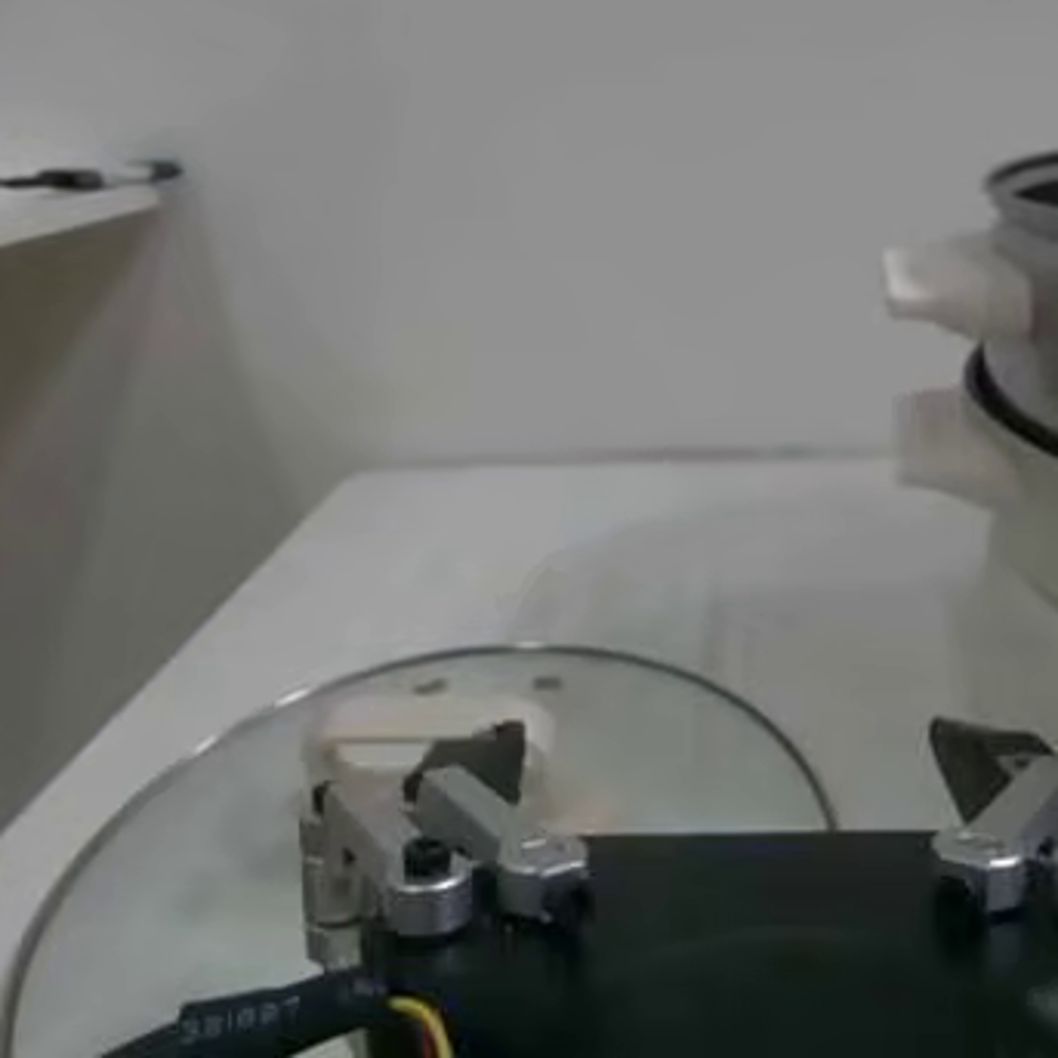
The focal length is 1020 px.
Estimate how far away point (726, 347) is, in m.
0.692
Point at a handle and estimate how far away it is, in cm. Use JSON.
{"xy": [954, 288], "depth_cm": 32.8}
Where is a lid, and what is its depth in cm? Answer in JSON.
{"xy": [165, 926], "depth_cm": 35.5}
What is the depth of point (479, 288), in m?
0.688
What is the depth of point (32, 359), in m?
0.724
